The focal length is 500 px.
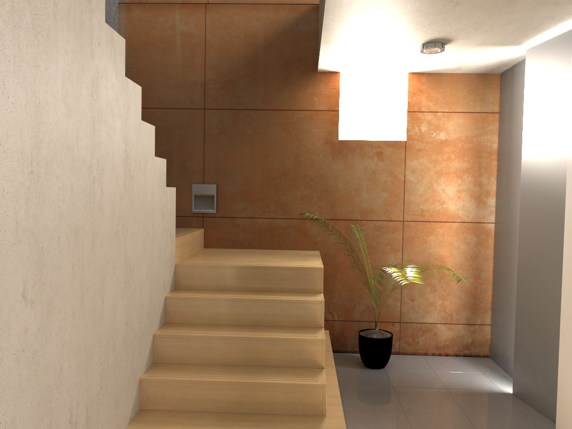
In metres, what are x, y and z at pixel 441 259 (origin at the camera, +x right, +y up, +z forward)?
(1.39, -0.40, 4.43)

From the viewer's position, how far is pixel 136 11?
4441 millimetres

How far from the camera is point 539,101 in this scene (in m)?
3.38

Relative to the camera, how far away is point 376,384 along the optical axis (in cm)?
378

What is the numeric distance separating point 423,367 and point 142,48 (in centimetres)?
371

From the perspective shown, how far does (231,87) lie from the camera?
14.6ft

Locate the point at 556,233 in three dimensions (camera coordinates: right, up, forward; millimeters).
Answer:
(1744, -121, 3199)

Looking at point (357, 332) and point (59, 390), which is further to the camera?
point (357, 332)

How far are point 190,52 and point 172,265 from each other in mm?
2059

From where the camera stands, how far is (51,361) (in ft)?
5.88

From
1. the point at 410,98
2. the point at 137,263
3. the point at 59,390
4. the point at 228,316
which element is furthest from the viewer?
the point at 410,98

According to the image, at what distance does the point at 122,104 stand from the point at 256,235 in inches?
88.4

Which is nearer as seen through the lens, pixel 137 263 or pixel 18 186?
pixel 18 186

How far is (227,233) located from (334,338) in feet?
4.46

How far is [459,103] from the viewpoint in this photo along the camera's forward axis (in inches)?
172

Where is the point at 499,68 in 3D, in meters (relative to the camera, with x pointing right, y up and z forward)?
(1.80, 1.23, 4.18)

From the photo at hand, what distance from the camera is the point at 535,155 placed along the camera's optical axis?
3.41 meters

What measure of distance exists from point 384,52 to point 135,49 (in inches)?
87.7

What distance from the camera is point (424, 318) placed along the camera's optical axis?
446cm

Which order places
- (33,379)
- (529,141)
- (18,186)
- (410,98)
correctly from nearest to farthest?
(18,186), (33,379), (529,141), (410,98)

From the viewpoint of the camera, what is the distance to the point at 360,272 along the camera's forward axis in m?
4.46

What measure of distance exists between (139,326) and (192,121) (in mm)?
2244
